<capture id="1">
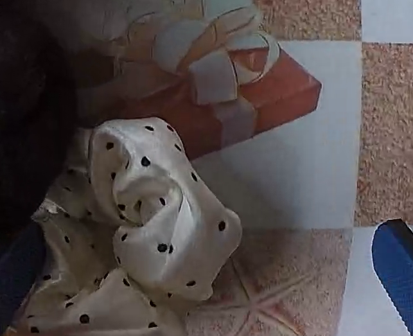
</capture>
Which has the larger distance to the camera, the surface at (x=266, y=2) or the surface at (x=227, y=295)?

The surface at (x=227, y=295).

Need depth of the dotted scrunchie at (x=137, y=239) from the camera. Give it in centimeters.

10.6 centimeters.

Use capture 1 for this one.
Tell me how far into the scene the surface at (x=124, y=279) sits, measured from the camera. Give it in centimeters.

10.5 centimeters.

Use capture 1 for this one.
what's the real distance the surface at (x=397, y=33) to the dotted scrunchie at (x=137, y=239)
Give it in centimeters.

10.2 centimeters.

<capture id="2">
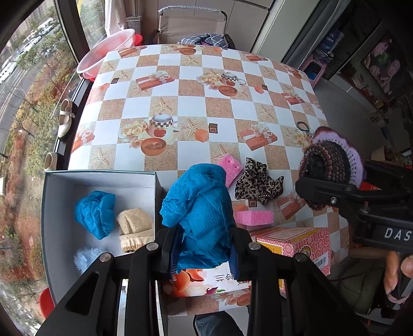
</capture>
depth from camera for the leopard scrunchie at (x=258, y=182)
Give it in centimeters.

29.8 centimeters.

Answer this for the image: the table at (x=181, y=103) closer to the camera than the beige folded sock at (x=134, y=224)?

No.

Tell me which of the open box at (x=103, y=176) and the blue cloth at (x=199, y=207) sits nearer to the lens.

The blue cloth.

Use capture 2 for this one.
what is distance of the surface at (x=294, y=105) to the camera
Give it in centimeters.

40.9 centimeters.

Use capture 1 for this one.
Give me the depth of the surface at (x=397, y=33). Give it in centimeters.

11.2 centimeters.

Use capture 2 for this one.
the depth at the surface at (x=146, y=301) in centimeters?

4.2 centimeters.

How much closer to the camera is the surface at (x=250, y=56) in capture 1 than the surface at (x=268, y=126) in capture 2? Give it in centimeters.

24.5 centimeters.

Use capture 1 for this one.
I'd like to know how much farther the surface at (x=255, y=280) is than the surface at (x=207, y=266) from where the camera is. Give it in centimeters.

3.2 centimeters.

